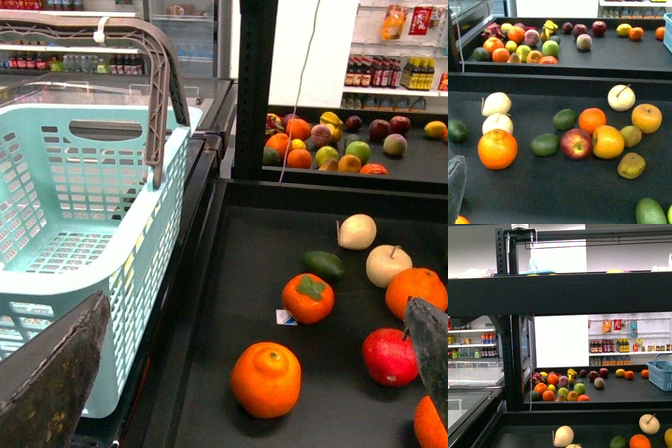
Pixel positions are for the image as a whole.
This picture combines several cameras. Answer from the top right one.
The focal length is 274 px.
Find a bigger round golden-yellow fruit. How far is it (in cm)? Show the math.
Pixel: (647, 118)
Opposite edges: (646, 103), (646, 134)
Apparent span = 134 - 103 = 31 px
Actual span: about 9.2 cm
Depth = focal length * actual span / apparent span = 274 * 9.2 / 31 = 81.3 cm
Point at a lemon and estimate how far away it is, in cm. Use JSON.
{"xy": [623, 29], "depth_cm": 158.1}
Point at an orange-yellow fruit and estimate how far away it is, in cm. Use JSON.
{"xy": [608, 141], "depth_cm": 69.0}
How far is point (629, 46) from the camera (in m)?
1.433
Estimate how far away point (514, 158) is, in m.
0.693
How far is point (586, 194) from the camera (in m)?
0.617
